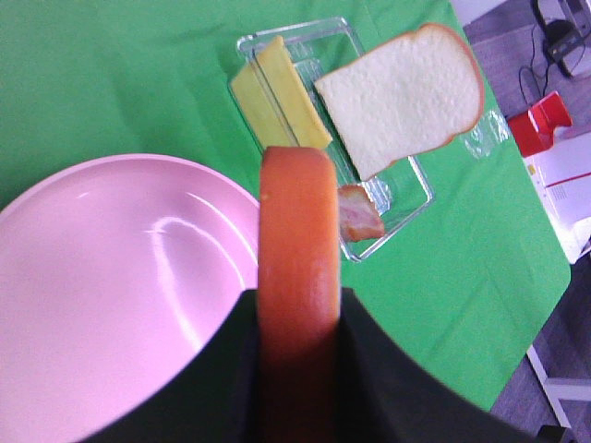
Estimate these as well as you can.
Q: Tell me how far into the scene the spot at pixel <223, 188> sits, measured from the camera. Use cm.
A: Approximately 31.8 cm.
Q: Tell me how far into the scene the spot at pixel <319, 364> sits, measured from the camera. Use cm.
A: Approximately 9.8 cm.
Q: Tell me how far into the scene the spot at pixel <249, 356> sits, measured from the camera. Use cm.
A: Approximately 9.2 cm.
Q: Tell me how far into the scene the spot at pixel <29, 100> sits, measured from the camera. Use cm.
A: Approximately 28.6 cm.
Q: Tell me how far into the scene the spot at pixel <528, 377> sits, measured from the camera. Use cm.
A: Approximately 192.3 cm.
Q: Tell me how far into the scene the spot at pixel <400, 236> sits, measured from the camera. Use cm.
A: Approximately 46.3 cm.
